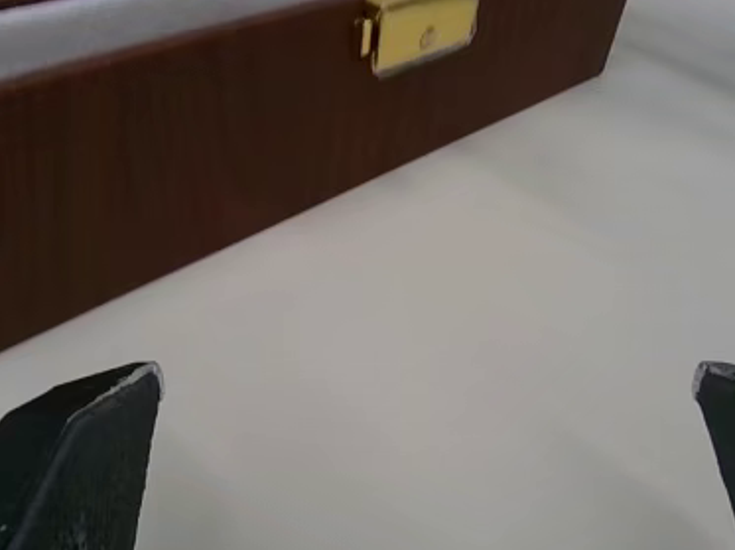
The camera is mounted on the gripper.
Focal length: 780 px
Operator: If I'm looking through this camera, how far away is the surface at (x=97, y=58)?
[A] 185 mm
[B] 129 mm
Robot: [B] 129 mm
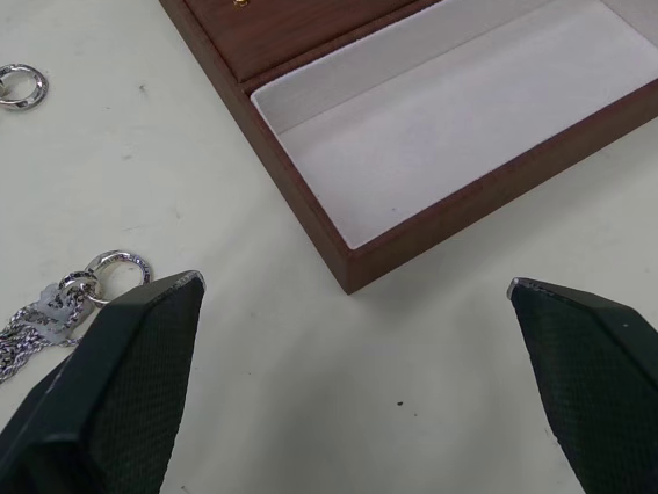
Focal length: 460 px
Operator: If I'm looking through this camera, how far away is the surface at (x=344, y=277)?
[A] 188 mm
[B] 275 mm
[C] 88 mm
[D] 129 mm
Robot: [D] 129 mm
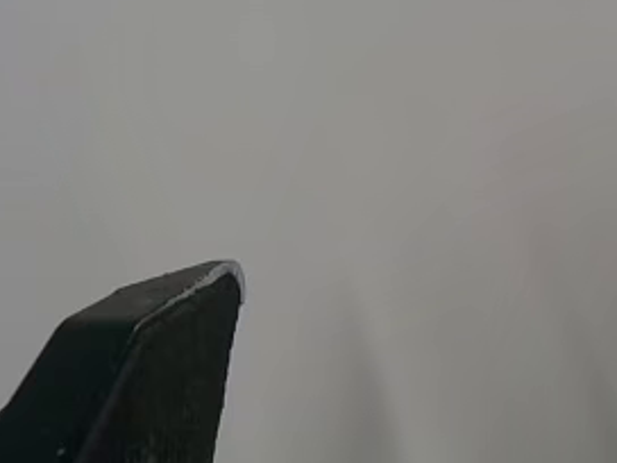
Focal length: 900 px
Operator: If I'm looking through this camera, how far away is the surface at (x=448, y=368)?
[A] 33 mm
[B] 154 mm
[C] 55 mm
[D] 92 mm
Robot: [B] 154 mm
